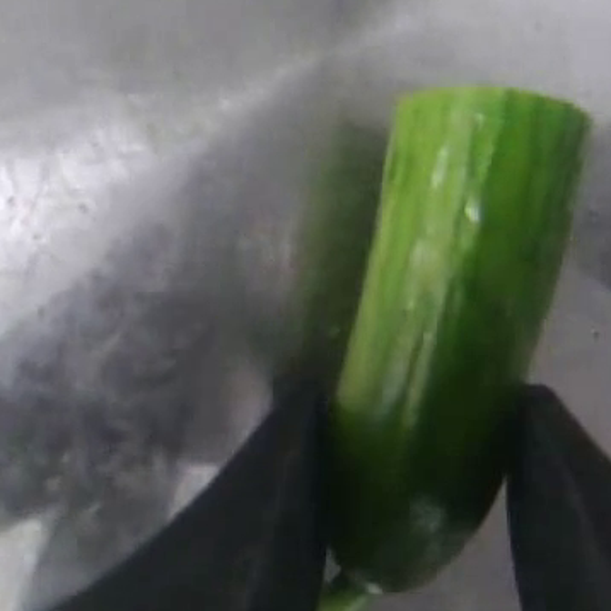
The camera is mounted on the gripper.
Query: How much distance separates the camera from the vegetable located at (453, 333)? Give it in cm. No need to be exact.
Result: about 10 cm
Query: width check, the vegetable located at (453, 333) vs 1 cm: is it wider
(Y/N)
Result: Y
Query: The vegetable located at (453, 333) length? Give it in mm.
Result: about 64 mm
